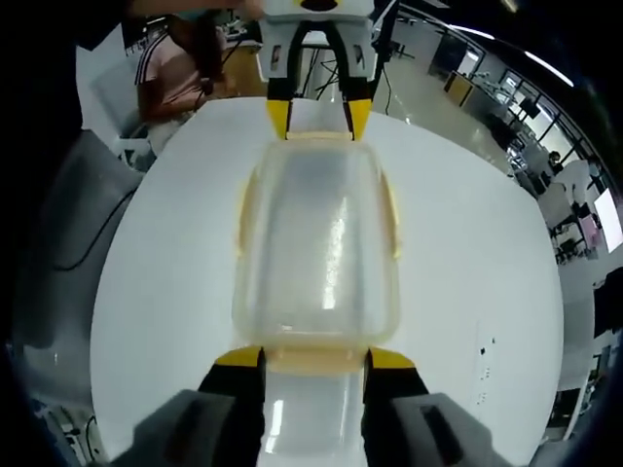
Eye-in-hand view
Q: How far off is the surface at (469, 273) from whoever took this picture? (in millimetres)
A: roughly 250 millimetres
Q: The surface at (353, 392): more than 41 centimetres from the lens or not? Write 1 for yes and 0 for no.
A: 0
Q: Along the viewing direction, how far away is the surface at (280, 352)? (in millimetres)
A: roughly 108 millimetres
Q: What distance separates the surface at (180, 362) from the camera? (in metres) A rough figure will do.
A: roughly 0.17 metres
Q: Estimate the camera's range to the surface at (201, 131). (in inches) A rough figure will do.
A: roughly 12 inches
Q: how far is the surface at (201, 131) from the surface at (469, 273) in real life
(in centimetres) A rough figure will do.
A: roughly 54 centimetres
